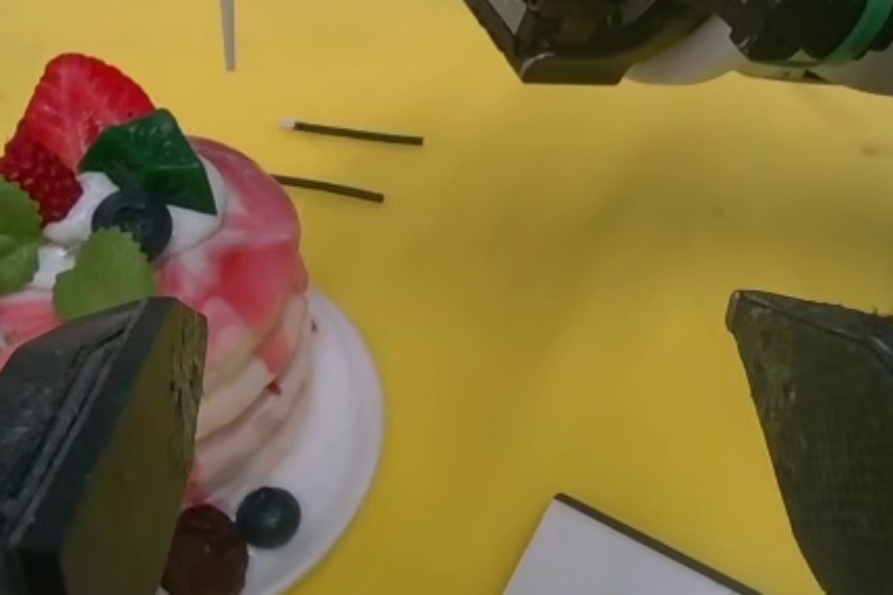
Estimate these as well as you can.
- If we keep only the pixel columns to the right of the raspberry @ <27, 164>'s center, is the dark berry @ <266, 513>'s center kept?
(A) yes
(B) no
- (A) yes
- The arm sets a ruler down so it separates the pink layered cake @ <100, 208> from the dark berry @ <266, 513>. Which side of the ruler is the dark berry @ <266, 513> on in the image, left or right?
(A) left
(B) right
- (B) right
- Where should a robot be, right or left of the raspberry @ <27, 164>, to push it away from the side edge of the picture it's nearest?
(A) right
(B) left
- (B) left
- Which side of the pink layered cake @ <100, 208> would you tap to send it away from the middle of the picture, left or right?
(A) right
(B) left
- (A) right
